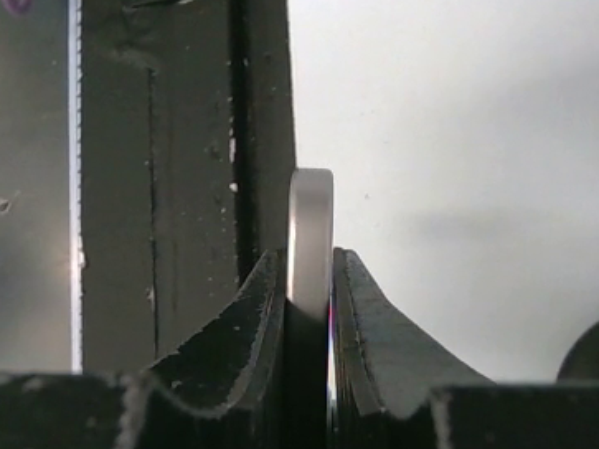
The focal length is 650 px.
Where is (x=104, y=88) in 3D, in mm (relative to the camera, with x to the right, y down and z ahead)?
(-137, -96, 453)

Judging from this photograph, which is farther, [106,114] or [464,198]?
[106,114]

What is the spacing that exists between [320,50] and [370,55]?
0.108 feet

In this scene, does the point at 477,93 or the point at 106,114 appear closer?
the point at 477,93

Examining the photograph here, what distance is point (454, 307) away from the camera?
0.36 m

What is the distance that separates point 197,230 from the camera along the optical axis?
42.1 cm

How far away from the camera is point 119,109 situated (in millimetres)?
447

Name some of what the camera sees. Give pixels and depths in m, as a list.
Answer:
- phone (312,228): 0.117 m

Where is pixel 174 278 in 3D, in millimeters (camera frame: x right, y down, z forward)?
(-81, 34, 425)

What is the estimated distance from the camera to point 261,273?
125mm

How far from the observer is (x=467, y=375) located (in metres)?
0.08

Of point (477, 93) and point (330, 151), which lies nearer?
point (477, 93)

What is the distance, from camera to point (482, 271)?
36.0cm

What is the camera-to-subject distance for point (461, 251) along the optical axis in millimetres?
365

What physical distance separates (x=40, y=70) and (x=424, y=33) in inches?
11.29

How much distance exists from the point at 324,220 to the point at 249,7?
0.34 metres

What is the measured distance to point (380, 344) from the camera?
0.09 meters

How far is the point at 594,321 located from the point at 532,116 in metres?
0.12
